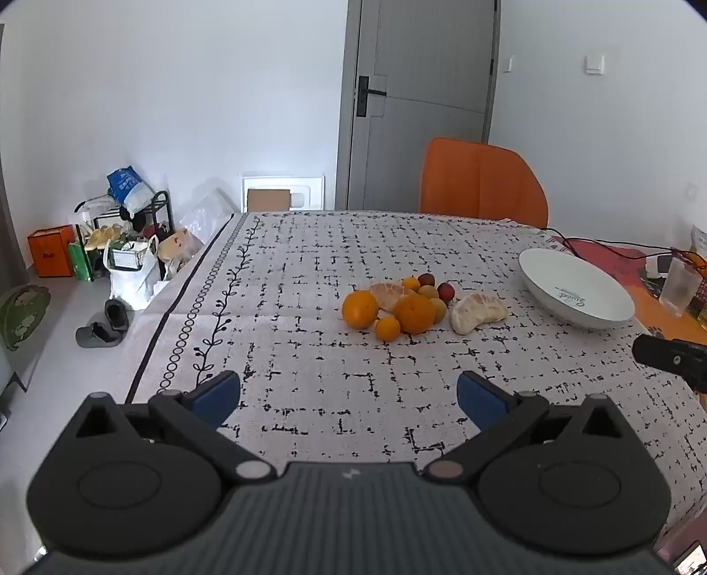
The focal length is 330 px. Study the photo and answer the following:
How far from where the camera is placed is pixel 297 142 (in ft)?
5.306

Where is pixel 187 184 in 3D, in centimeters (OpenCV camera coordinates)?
(-94.0, -63.9, 165.5)

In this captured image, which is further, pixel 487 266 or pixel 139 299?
pixel 139 299

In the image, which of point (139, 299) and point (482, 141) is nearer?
point (139, 299)

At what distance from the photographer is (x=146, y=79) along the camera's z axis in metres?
1.266

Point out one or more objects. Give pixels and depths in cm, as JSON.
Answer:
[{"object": "orange chair", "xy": [482, 184], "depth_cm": 91.6}, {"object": "grey door", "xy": [424, 102], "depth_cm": 154.7}, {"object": "fruits", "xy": [411, 305], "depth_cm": 32.6}, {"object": "white bowl", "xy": [577, 290], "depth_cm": 43.3}, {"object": "table", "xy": [309, 363], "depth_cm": 28.8}]

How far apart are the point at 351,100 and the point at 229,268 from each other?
1477 millimetres

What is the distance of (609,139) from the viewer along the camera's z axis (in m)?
0.806

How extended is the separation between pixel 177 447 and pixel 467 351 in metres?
0.300

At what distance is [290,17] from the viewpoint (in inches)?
48.01

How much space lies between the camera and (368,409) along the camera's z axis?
25.0cm

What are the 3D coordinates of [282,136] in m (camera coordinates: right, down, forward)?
(-0.367, -0.848, 1.591)

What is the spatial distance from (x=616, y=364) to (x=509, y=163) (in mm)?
808

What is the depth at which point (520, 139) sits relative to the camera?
4.503ft

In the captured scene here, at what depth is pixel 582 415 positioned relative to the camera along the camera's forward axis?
69 millimetres

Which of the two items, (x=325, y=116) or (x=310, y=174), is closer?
(x=325, y=116)

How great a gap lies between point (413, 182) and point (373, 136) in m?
0.357

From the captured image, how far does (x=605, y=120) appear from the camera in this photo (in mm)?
800
